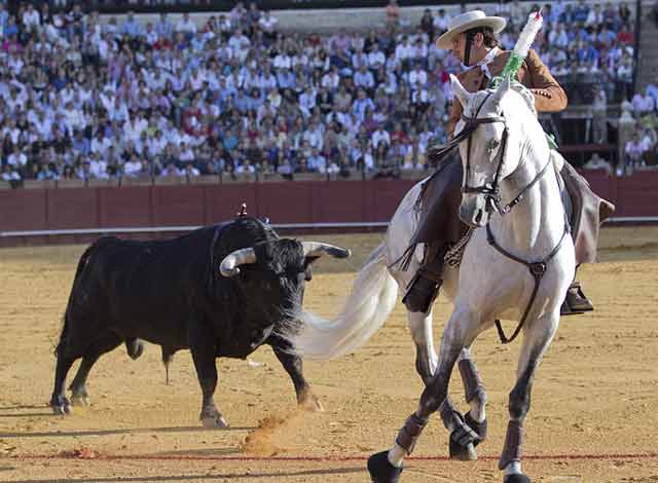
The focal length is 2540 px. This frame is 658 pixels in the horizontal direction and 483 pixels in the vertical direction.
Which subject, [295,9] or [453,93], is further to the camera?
[295,9]

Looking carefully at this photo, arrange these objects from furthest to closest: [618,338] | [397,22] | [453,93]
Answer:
[397,22], [618,338], [453,93]

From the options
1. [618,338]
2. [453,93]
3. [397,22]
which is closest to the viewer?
[453,93]

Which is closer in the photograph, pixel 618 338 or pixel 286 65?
pixel 618 338

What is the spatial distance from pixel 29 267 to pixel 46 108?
998 centimetres

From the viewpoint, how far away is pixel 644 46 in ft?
155

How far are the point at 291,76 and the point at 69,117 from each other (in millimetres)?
4344

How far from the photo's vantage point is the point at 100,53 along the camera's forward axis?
152 ft

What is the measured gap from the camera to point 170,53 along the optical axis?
151 ft

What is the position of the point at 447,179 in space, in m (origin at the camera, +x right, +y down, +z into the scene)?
(0.56, -0.29, 12.05)

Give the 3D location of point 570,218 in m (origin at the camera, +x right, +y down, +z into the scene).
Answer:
(1.12, -0.11, 11.80)

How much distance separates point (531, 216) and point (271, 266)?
12.9 feet

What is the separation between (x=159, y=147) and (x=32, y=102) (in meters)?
2.85

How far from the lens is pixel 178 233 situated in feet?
133

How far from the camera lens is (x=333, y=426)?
1478 centimetres

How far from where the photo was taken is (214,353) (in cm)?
1531

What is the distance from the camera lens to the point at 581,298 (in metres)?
12.2

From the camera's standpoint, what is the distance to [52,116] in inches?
1686

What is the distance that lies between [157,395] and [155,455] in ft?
12.9

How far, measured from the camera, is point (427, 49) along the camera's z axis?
45.0 metres

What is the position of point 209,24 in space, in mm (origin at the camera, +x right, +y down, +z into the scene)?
(-2257, -4098, 47906)

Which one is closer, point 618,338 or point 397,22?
point 618,338

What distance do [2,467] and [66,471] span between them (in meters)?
0.44
